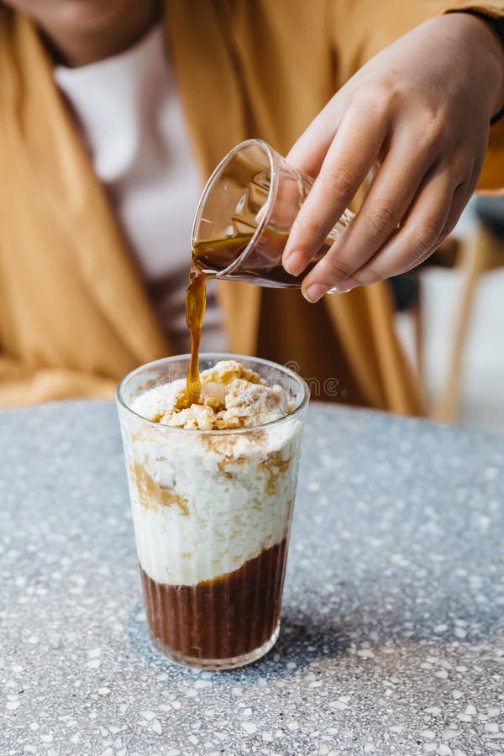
Point (405, 506) appears at a camera distance of 64 cm.
Between point (388, 422) and the small glass pitcher, the nearer to the camera turns out to be the small glass pitcher.
The glass of layered drink at (212, 501) lies at roughly 49 cm from the camera.
From where the picture was taken, point (423, 107) is about 52 cm away.
